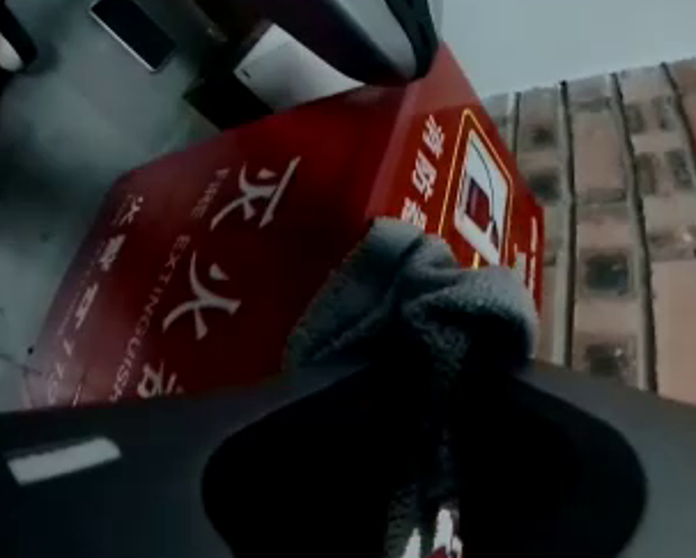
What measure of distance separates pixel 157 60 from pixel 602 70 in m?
0.709

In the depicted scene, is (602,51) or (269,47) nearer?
(602,51)

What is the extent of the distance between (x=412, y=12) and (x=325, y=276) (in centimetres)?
9.1

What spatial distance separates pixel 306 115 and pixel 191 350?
14.1cm

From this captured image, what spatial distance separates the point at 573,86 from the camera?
0.979ft

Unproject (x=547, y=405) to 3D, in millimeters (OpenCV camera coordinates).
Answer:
(40, 29, 68)

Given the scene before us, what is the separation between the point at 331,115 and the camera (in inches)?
6.94

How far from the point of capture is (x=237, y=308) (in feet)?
0.502

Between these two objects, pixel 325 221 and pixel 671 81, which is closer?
pixel 325 221

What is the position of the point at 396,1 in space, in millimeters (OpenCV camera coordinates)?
(10, -75, 75)

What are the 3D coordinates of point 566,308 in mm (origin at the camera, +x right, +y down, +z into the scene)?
(167, 32, 243)

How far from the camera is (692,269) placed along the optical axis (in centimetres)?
18.0

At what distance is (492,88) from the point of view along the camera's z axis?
1.196 ft

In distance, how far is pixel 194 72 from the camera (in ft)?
1.915

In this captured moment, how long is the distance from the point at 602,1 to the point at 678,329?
0.341 metres

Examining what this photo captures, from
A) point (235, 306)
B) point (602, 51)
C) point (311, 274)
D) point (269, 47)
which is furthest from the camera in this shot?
point (269, 47)

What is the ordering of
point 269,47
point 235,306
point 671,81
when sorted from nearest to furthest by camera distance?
1. point 235,306
2. point 671,81
3. point 269,47

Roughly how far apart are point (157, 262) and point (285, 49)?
374mm

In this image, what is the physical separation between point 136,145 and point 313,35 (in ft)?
2.002

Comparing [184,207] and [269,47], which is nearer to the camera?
[184,207]

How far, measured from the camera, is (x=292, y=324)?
126 millimetres

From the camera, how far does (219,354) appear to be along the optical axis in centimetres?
14.9

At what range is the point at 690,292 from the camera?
179mm
